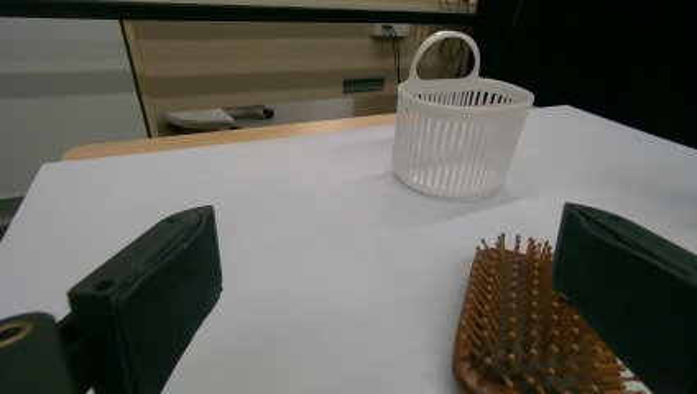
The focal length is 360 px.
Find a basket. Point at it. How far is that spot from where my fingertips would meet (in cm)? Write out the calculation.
Where the fingertips would meet: pixel (379, 220), depth ~ 11.4 cm
Basket: pixel (457, 140), depth ~ 31.4 cm
Forward = object depth - fingertip depth = 31.4 - 11.4 = 20.0 cm
Right of the fingertips ~ 8.6 cm
Down from the fingertips ~ -5.8 cm
Straight-line distance = sqrt(forward**2 + right**2 + down**2) = sqrt(20.0**2 + 8.6**2 + (-5.8)**2) = 22.5 cm
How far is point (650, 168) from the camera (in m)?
0.446
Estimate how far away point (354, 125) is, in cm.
56.4
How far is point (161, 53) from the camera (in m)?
1.217
